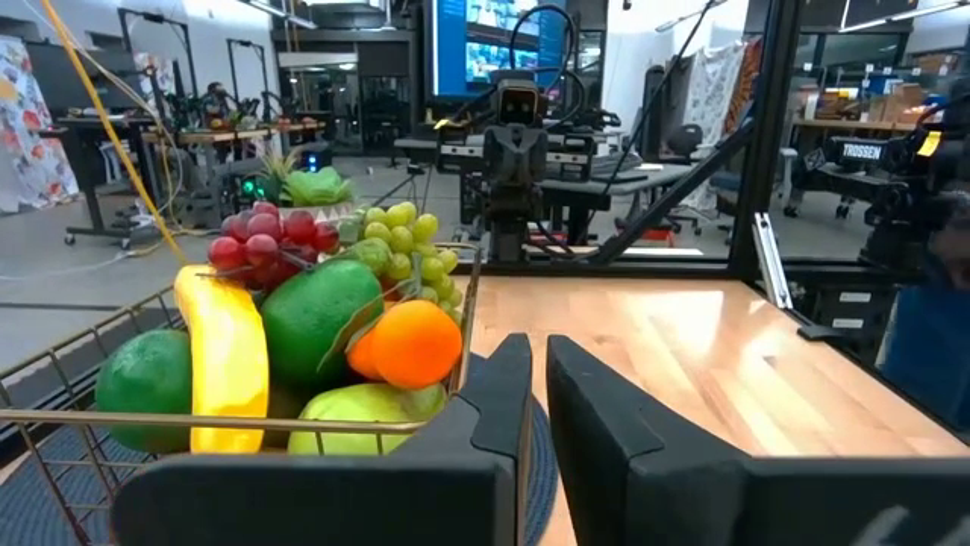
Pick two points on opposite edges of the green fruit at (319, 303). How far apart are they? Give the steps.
Physical size: about 7.7 cm
Endpoints: (283, 382), (340, 259)
Size in pixels = sqrt((340 - 283)^2 + (382 - 259)^2) = 136 px
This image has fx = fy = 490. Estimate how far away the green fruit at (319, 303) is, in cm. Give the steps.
Depth = focal length * physical size / size in pixels = 490 * 7.7 / 136 = 27.7 cm
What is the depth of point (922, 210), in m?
0.704
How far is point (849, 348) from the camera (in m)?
0.534
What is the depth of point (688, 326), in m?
0.586
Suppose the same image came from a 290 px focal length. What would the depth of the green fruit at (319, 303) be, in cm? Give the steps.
Depth = focal length * physical size / size in pixels = 290 * 7.7 / 136 = 16.4 cm
